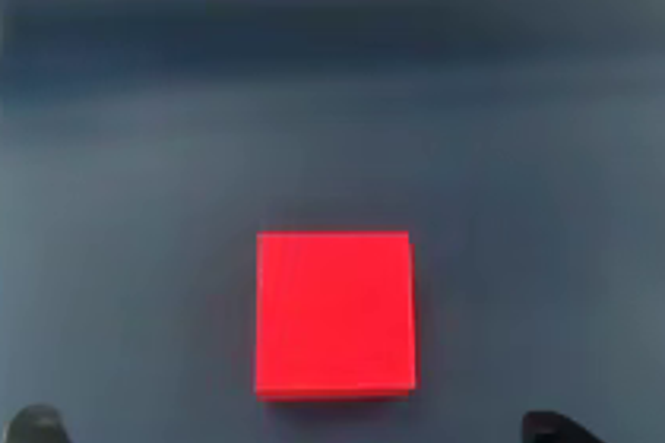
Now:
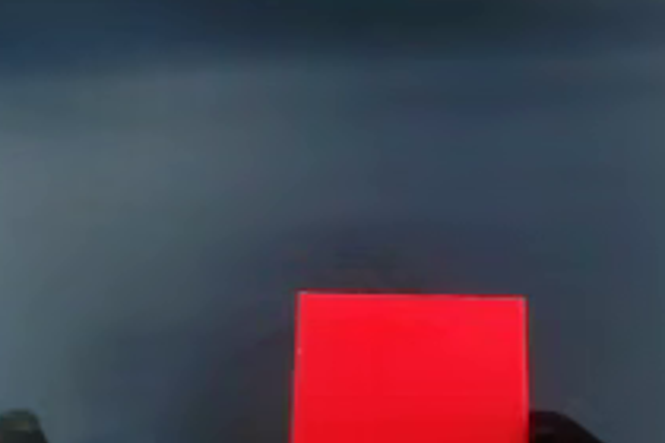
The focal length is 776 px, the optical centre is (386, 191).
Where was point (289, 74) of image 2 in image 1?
[239, 95]
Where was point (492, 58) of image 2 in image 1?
[390, 79]
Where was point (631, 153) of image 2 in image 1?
[493, 146]
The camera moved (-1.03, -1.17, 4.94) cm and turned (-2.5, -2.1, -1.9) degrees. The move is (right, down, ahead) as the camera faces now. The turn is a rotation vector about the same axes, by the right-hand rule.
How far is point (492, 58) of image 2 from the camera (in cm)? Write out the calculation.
Same point in image 1: (390, 79)
Lens distortion: small
Without the rotation = (390, 79) rotated by (2.5, 2.1, 1.9) degrees = (423, 45)
Shift in x = 423 - 492 = -69 px
Pixels from centre = 423 - 386 = 37 px
Depth = (focal length · move right - pixels from centre · move ahead) / shift = (776 · (-1.03) - 37 · 4.94) / (-69) = (-799.28 - 182.78) / (-69) = -982.06 / (-69) = 14.2 cm
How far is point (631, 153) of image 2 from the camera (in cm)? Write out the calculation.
Same point in image 1: (493, 146)
Lens distortion: small
Without the rotation = (493, 146) rotated by (2.5, 2.1, 1.9) degrees = (525, 116)
Shift in x = 525 - 631 = -106 px
Pixels from centre = 525 - 386 = 139 px
Depth = (focal length · move right - pixels from centre · move ahead) / shift = (776 · (-1.03) - 139 · 4.94) / (-106) = (-799.28 - 686.66) / (-106) = -1485.94 / (-106) = 14.0 cm
